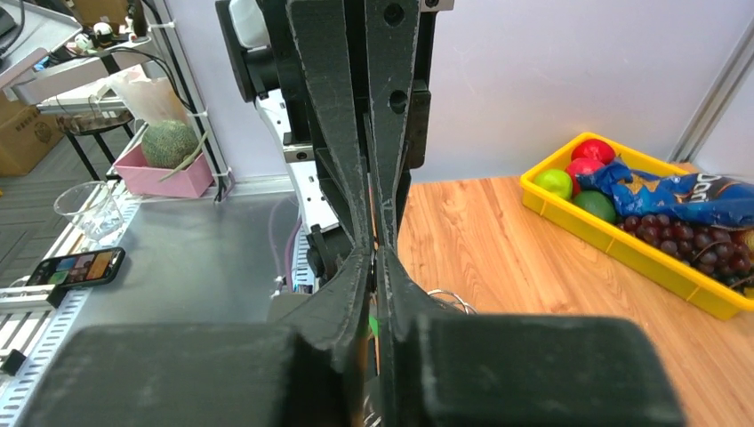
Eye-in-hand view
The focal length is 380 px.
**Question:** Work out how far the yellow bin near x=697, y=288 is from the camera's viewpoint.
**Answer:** Around 54.0 centimetres

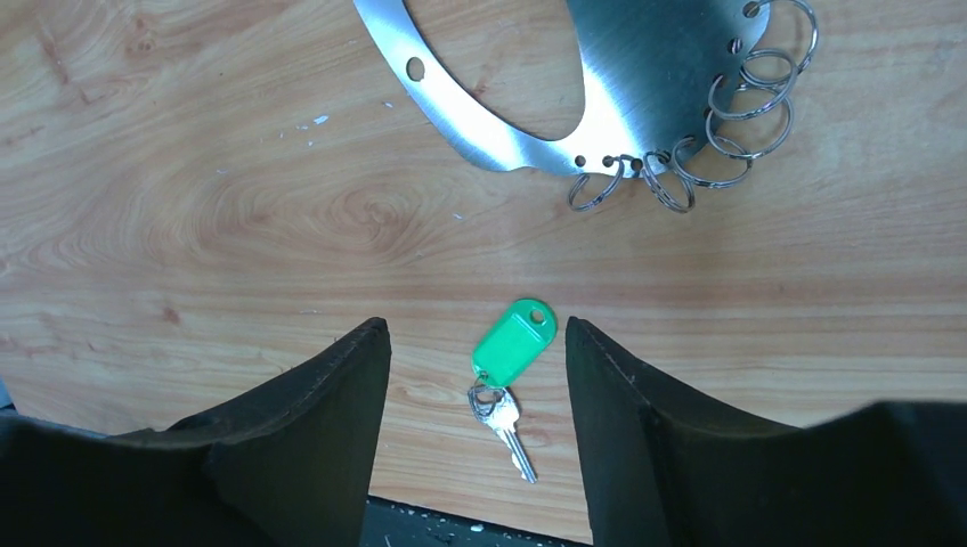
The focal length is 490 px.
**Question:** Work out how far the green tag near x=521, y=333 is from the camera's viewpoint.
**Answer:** Around 20.2 centimetres

